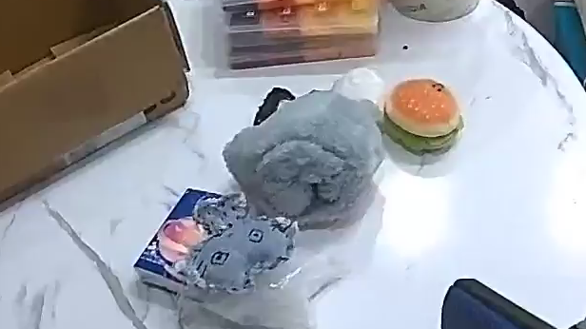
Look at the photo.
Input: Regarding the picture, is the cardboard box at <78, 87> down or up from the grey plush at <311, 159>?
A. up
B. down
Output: A. up
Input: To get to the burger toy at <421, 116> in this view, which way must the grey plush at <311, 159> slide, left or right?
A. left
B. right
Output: B. right
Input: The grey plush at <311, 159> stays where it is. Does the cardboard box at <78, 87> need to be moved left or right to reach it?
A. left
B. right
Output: B. right
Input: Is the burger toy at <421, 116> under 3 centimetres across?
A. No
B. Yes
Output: A. No
